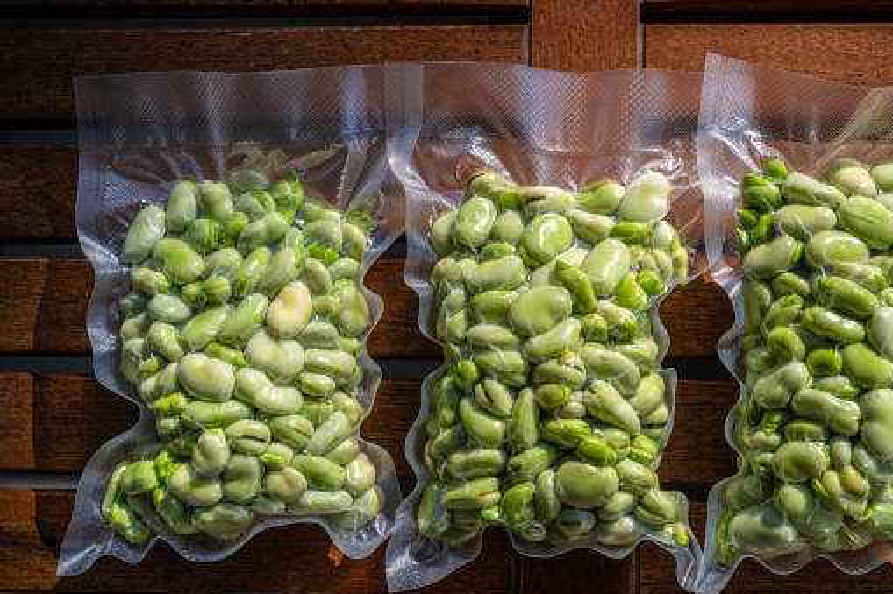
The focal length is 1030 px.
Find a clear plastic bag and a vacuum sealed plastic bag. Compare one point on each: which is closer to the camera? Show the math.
Clear plastic bag: pixel (871, 139), depth ≈ 49.2 cm
Vacuum sealed plastic bag: pixel (860, 312), depth ≈ 42.3 cm
Compare the depths: 42.3 < 49.2
Answer: vacuum sealed plastic bag
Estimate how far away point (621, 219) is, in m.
0.452
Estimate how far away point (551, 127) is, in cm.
48.1
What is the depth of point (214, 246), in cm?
46.2
